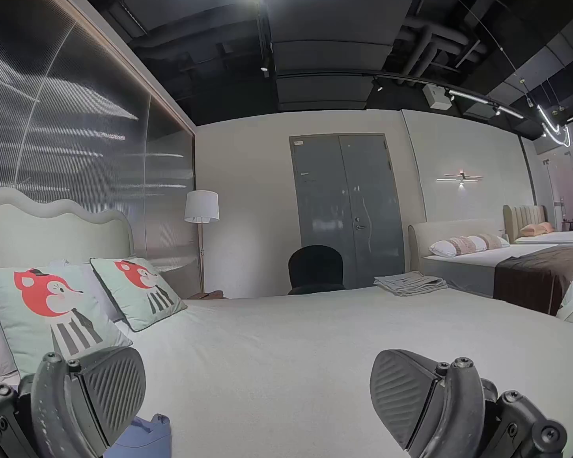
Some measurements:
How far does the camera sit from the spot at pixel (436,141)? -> Looks like 299.7 cm.
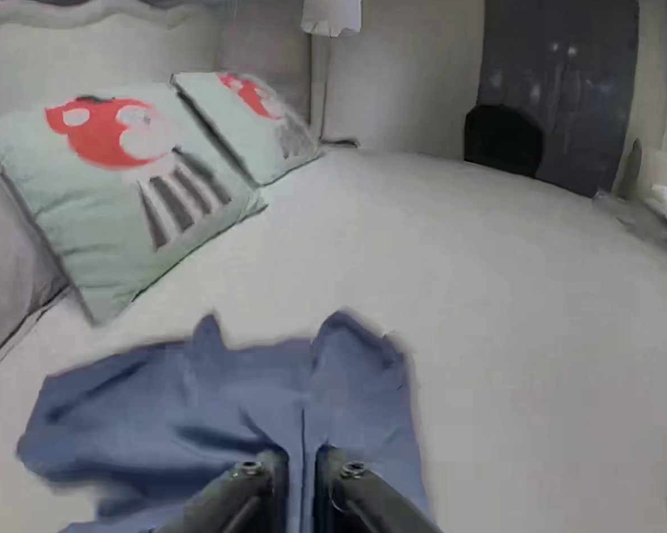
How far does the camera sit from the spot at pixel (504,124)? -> Looks like 160.6 cm.
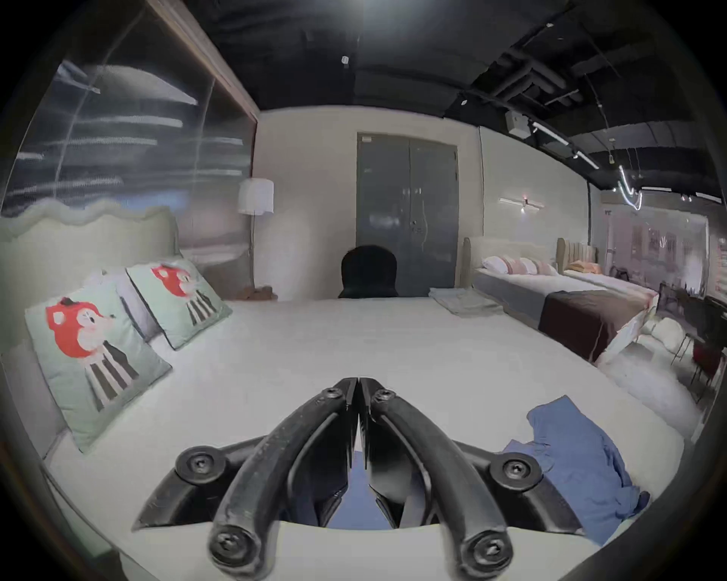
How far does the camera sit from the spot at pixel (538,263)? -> Looks like 250.6 cm.
